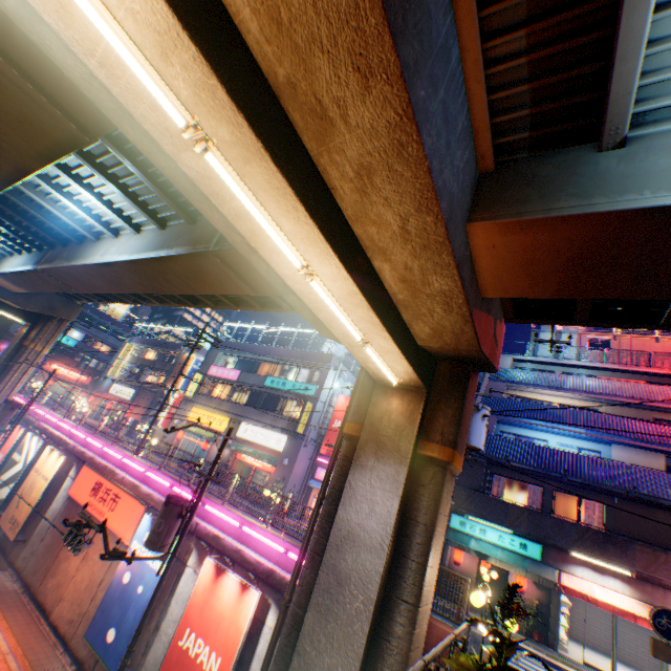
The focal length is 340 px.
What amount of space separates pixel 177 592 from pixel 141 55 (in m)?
15.9

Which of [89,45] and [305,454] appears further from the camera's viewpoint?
[305,454]

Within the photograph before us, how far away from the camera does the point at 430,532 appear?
310 inches

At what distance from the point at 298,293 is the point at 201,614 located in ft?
37.6

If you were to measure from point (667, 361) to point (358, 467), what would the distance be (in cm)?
2632

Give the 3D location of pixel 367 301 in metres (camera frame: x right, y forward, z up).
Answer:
(0.57, 5.98, 0.61)

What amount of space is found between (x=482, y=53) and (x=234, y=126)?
12.8ft

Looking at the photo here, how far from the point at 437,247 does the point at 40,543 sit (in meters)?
24.1

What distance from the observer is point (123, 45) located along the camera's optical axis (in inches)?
126

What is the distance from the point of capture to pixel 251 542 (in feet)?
41.0

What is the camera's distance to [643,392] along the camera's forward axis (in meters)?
20.7

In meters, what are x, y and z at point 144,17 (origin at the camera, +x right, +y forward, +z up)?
(-1.67, 2.92, 2.77)

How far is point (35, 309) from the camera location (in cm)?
2570

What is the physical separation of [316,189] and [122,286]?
13998 mm

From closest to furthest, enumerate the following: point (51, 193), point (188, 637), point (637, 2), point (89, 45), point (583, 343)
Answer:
point (89, 45) → point (637, 2) → point (188, 637) → point (51, 193) → point (583, 343)

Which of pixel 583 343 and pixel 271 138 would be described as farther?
pixel 583 343

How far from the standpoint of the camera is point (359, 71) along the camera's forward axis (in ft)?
10.9

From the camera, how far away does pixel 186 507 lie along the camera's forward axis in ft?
38.1

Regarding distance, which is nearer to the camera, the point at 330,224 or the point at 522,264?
the point at 330,224

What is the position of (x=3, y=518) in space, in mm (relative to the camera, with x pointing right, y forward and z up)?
(-18607, 18812, -10259)

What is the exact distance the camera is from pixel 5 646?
12.6m

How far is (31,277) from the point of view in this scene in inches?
753

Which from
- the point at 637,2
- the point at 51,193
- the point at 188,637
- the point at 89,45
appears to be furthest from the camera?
the point at 51,193
